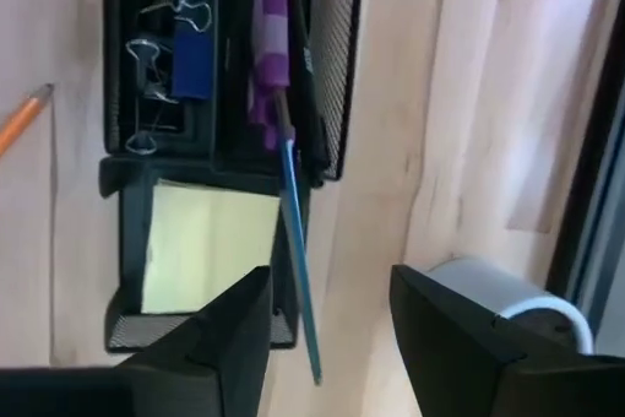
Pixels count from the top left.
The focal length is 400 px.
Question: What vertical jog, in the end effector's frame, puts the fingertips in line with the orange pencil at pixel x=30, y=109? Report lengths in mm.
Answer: up by 36

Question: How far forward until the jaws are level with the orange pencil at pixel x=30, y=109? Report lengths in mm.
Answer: 129

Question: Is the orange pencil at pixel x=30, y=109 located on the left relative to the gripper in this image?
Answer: Yep.

